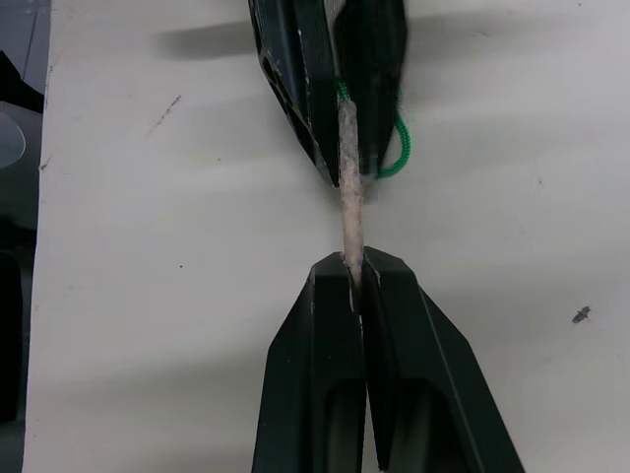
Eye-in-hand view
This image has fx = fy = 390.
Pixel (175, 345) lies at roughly 4.3 in from the camera.
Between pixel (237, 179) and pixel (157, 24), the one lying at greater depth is pixel (157, 24).
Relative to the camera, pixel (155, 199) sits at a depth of 4.9 in.
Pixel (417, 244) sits 4.7 in from the camera.
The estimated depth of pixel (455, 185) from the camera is 5.0 in.
